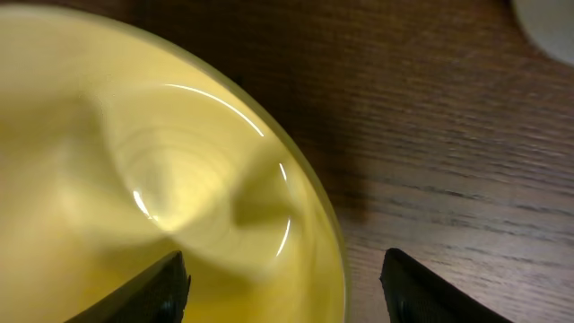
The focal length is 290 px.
1. For this image, determine the depth of the surface at (306, 98).
A. 4 cm
B. 20 cm
C. 9 cm
D. 2 cm
C. 9 cm
2. how far away is the surface at (249, 67) from the camera in this shot
A. 2 cm
B. 20 cm
C. 4 cm
D. 9 cm
D. 9 cm
3. How far into the scene is the surface at (24, 254), counting from the camera?
A. 10 cm
B. 2 cm
C. 5 cm
A. 10 cm
4. I want to know how far the surface at (457, 273) is from the camera.
A. 2 cm
B. 11 cm
C. 6 cm
D. 4 cm
B. 11 cm
5. In this image, is the surface at (156, 22) over 5.6 cm away from the camera?
A. Yes
B. No
A. Yes
6. What's the depth to the surface at (526, 135)?
A. 4 cm
B. 9 cm
C. 19 cm
D. 39 cm
B. 9 cm
